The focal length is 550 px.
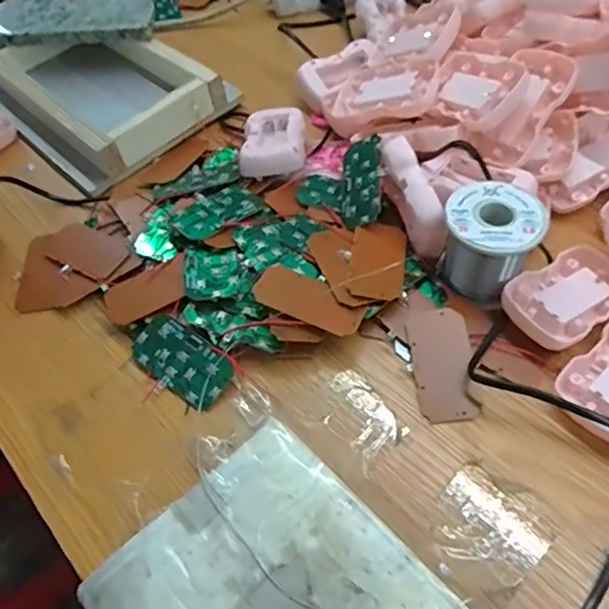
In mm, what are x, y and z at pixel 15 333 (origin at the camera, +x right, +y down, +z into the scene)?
(-214, 21, 407)

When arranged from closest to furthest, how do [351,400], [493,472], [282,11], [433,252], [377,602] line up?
[377,602]
[493,472]
[351,400]
[433,252]
[282,11]

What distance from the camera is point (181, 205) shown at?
1.421 ft

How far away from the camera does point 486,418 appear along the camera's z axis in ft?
1.093

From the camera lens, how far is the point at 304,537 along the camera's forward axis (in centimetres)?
29.7

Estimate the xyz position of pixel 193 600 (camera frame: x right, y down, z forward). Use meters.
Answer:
(-0.057, 0.153, 0.284)

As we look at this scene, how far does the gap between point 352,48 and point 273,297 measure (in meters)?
0.301

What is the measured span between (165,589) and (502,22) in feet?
1.628

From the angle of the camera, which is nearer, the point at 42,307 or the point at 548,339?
the point at 548,339

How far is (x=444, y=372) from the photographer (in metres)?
0.347

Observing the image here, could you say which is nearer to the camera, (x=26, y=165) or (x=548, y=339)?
(x=548, y=339)

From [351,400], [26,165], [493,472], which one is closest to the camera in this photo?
[493,472]

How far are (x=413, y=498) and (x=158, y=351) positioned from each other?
0.620 feet

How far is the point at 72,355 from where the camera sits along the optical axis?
1.290 feet

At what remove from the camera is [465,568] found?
0.285 metres

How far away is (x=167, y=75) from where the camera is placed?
0.507 m

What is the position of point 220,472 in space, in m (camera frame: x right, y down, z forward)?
(-0.049, 0.099, 0.324)

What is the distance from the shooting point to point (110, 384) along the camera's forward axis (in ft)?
1.229

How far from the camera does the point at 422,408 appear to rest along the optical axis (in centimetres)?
34.0

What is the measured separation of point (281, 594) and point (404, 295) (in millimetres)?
199

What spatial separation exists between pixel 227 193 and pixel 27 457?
23.7 centimetres

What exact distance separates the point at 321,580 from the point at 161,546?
8.9cm

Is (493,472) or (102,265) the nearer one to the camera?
(493,472)
